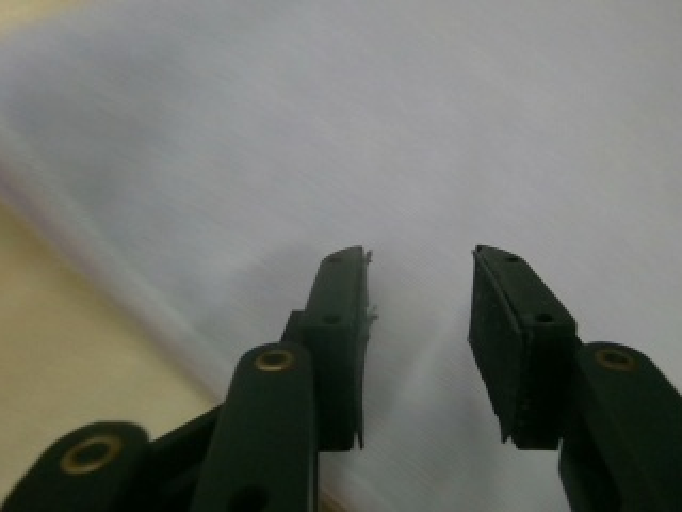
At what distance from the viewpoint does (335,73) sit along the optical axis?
0.204 m

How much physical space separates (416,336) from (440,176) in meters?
0.072

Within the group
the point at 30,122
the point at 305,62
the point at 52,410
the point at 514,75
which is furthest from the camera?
the point at 514,75

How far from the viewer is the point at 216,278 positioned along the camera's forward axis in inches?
6.21

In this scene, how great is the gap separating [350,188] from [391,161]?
0.024 metres

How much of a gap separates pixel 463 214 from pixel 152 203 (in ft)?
0.391

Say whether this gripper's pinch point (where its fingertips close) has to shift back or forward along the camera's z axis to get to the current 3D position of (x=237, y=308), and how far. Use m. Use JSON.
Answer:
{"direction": "forward", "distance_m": 0.041}

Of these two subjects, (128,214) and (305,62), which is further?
(305,62)

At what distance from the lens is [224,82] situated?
187 millimetres

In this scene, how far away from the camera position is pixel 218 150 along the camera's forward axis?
0.177 metres

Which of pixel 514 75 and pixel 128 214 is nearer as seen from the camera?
pixel 128 214

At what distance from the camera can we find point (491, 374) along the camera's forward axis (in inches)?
3.43

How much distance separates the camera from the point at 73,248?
146 millimetres

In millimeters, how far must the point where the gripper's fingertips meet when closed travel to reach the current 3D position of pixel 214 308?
71

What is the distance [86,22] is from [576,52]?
9.33 inches

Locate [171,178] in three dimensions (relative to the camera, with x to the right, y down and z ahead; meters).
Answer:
(-0.059, -0.027, 0.167)

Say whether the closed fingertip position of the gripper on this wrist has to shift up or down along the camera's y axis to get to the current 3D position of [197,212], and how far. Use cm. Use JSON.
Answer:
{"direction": "up", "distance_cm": 2.3}

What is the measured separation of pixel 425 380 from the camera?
0.528ft

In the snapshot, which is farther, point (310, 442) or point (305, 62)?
point (305, 62)

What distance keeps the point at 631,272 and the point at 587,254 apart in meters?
0.023

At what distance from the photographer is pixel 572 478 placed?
0.066 m

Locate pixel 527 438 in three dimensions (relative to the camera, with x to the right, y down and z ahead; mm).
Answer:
(31, 30, 75)

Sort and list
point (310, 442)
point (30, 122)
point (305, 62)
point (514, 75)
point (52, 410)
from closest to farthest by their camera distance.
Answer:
point (310, 442)
point (52, 410)
point (30, 122)
point (305, 62)
point (514, 75)

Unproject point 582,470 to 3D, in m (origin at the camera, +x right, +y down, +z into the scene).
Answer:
(0.035, 0.031, 0.064)

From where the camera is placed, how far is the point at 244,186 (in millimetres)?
175

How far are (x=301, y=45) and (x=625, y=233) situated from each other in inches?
6.64

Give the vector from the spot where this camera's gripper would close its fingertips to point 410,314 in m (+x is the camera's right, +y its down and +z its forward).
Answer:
(0.008, 0.014, 0.057)
